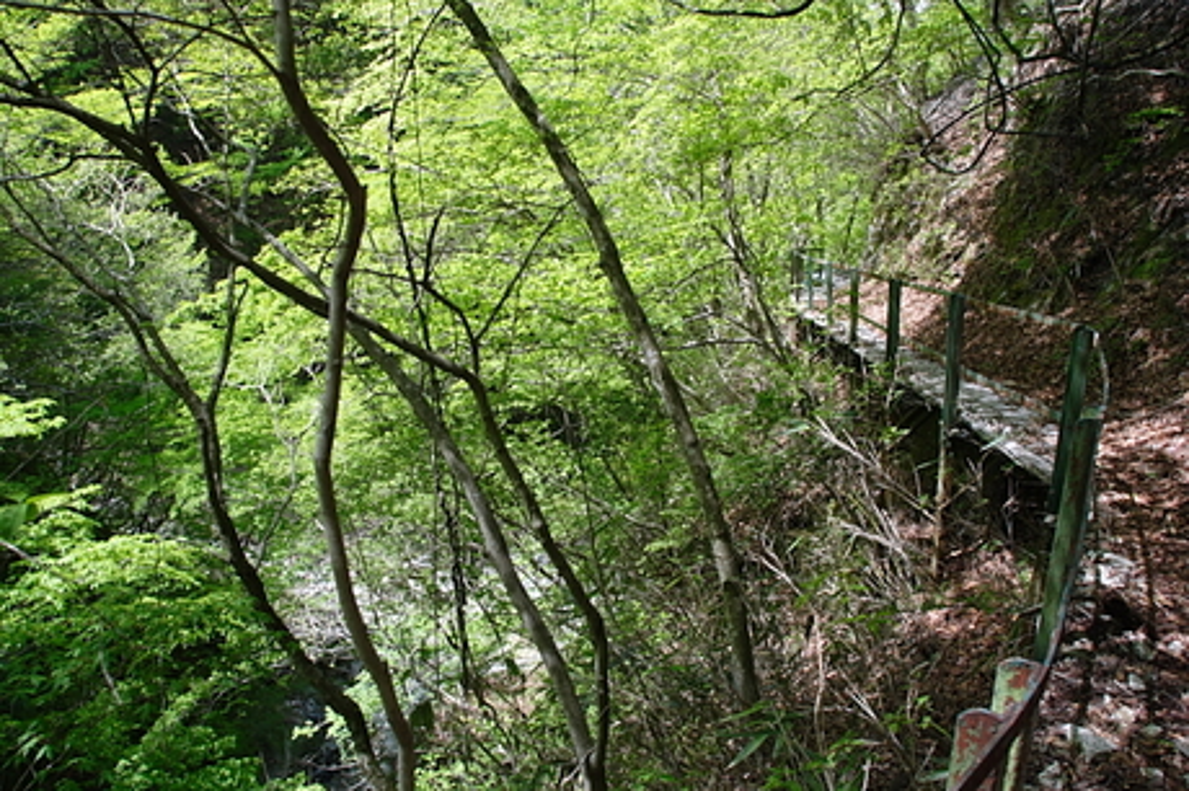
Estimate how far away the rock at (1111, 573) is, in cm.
345.5
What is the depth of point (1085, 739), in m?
2.891
